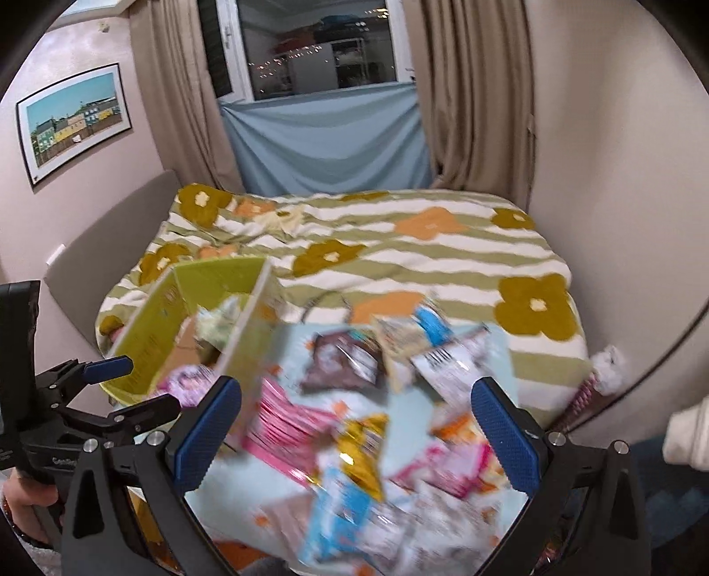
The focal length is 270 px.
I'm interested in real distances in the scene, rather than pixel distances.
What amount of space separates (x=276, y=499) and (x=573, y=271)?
3.927ft

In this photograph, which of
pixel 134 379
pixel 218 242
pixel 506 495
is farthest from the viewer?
pixel 218 242

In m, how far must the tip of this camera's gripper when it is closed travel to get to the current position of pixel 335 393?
0.27

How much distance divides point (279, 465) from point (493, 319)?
1.990 ft

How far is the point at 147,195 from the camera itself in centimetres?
111.5

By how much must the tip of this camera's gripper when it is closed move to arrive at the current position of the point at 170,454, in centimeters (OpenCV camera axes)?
(-5.5, 0.8, -7.3)

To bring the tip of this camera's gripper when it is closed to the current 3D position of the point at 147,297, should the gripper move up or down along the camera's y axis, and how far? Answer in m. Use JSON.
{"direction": "up", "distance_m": 0.047}

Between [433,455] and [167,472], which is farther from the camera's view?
[433,455]

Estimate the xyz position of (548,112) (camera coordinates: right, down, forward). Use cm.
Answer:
(87.5, -85.9, 75.7)

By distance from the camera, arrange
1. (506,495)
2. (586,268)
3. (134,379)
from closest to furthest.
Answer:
1. (506,495)
2. (134,379)
3. (586,268)

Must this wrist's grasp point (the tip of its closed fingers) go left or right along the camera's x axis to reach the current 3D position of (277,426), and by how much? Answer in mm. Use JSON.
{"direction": "left", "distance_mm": 92}

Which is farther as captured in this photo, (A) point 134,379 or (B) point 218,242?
(B) point 218,242

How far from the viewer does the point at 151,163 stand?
1.17 meters

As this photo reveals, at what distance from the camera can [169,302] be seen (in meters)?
0.46

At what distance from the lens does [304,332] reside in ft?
1.56

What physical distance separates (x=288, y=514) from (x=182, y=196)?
4.550 ft

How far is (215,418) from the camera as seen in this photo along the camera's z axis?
0.265 feet

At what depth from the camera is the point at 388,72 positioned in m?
1.07

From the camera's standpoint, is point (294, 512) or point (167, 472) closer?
point (167, 472)

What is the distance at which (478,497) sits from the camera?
21.2cm

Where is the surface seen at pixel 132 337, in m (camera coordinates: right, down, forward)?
(-0.400, 0.063, 0.364)

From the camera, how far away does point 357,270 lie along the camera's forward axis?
0.83 meters

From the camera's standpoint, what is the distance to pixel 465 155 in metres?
1.10

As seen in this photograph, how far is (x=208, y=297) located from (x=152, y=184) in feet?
4.18

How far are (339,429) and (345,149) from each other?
4.947 ft

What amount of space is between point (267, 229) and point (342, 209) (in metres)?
0.34

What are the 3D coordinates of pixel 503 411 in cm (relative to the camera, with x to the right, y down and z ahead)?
(5.2, 3.8, 7.9)
